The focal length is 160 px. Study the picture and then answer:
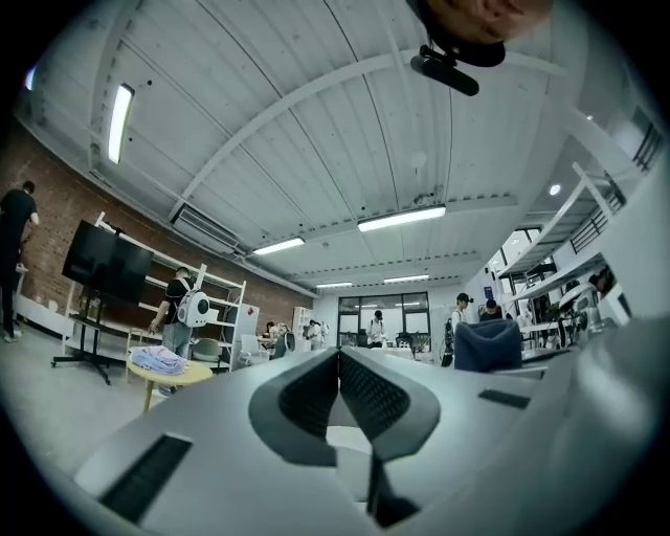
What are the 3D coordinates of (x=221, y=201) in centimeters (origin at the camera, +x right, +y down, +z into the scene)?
(-195.7, -112.5, 221.9)

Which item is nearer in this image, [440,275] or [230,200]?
[230,200]

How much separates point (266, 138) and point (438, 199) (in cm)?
241.5

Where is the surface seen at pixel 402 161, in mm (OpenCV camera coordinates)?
(779, -1250, 1576)

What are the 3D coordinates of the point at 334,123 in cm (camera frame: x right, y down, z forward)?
(-2.0, -144.5, 124.6)

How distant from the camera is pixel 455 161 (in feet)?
4.649

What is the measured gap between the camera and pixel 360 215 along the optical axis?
2.514m

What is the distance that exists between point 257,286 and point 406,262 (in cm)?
426.3

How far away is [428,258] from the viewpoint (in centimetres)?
373.0

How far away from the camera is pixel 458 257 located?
11.296 ft

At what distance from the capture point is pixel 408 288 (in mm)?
5348

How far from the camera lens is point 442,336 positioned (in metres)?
4.245

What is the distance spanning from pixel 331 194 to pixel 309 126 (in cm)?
97.5

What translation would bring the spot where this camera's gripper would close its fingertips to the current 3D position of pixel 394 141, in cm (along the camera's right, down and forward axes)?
(61.0, -140.3, 126.0)

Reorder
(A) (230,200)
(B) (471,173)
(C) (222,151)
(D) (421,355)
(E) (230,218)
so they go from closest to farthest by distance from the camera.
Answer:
(C) (222,151) < (B) (471,173) < (A) (230,200) < (E) (230,218) < (D) (421,355)

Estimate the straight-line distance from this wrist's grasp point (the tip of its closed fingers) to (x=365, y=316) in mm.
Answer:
5861

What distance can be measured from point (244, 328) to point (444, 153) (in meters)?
4.609

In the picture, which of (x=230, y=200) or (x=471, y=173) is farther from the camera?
(x=230, y=200)

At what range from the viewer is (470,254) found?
329.7 centimetres

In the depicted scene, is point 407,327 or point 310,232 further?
point 407,327

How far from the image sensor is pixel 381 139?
4.497ft

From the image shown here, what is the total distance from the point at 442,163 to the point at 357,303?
5.145m

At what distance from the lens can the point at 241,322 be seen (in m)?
3.083

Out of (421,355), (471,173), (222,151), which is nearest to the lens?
(222,151)

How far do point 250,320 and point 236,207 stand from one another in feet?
8.143

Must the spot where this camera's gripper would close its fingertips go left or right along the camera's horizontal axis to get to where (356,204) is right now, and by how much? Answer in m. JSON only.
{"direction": "right", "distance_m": 0.298}

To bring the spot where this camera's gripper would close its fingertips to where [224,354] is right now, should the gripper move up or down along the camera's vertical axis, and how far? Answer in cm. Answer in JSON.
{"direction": "down", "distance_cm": 186.4}
